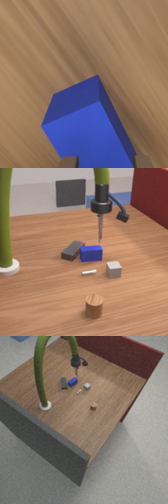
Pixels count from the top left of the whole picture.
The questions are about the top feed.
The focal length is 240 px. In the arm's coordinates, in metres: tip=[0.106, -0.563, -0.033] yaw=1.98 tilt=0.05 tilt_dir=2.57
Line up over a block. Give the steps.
Block: pixel (87, 127)
Spot straight below the gripper: (102, 119)
Gap right in the image ≈ -0.009 m
Gap up in the image ≈ -0.005 m
Image right, in the arm's axes = (cos(yaw), sin(yaw)) = (cos(1.98), sin(1.98)) = (-0.398, 0.917)
Image up, in the arm's axes = (-sin(yaw), cos(yaw)) = (-0.917, -0.398)
Move = gap right · image right + gap up · image up = -0.009 · (-0.398, 0.917) + (-0.005) · (-0.917, -0.398) = (0.008, -0.006) m
Target = tip + move = (0.106, -0.563) + (0.008, -0.006) = (0.114, -0.569) m
Distance to move = √(0.008² + (-0.006)²) = 0.010 m
Lined up before moving (within 0.02 m)? 0.010 < 0.02, so yes
